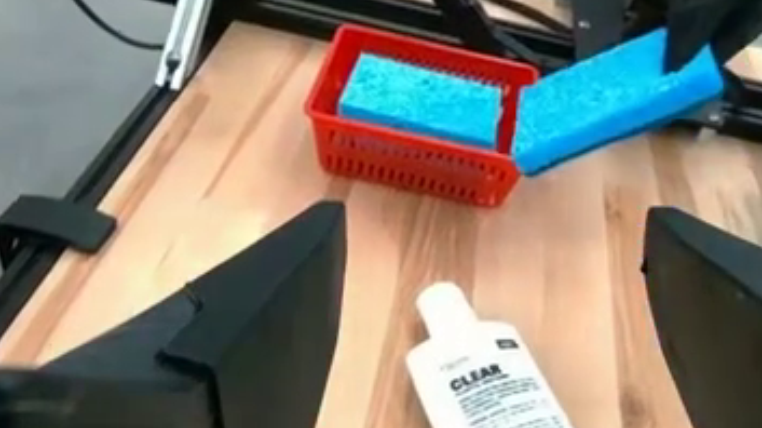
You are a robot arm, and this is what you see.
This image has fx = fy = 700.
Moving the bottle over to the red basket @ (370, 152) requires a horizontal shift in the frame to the left.
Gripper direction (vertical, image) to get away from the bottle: up.
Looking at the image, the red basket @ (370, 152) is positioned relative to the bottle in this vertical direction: up.
